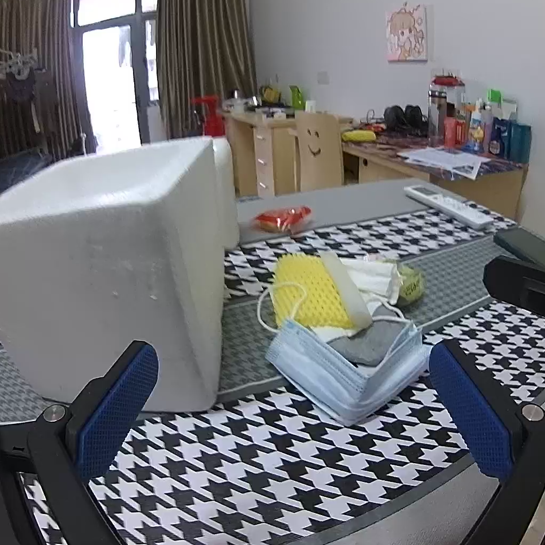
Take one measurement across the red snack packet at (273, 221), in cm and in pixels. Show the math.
Real size ≈ 7.6 cm
Endpoints: (254, 224), (306, 218)
Apparent size = √((306 - 254)² + (224 - 218)²) = 52 px
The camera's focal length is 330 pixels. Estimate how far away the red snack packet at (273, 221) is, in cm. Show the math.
Depth = focal length · real size / apparent size = 330 · 7.6 / 52 = 48.2 cm
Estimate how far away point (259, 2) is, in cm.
288.6
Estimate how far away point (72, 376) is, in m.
0.184
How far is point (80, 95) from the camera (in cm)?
286.1
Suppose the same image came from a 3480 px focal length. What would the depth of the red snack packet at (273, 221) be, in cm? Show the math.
Depth = focal length · real size / apparent size = 3480 · 7.6 / 52 = 508.6 cm
